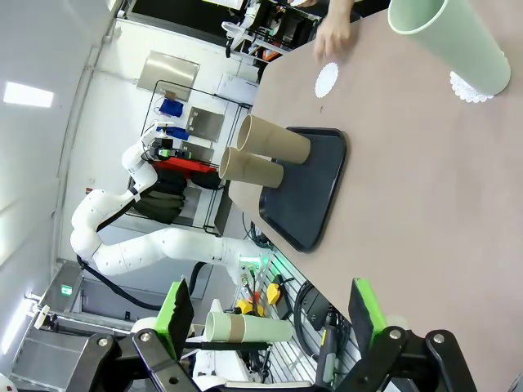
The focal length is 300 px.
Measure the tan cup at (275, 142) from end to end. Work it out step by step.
Real span: about 17.0 cm
Edges: (239, 130), (308, 153)
Apparent span = sqrt((308 - 239)^2 + (153 - 130)^2) = 73 px
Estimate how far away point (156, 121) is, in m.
3.983
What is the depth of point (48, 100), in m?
2.505
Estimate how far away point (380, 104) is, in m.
0.477
